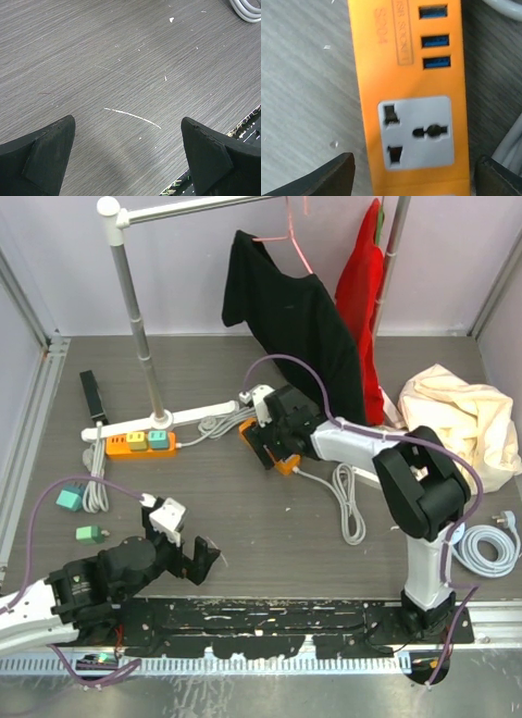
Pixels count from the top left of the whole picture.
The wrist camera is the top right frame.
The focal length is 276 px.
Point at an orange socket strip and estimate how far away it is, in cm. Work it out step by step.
Location: (413, 34)
Edge pixels: (363, 124), (466, 119)
Span in pixels = √((466 - 363)² + (124 - 119)²) = 103 px
Real span ≈ 4.5 cm
Distance from the camera = focal length · real span / span in pixels = 276 · 4.5 / 103 = 12.1 cm
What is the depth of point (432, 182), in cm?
12.8
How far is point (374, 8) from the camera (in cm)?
11.1
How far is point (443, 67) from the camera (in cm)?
11.7
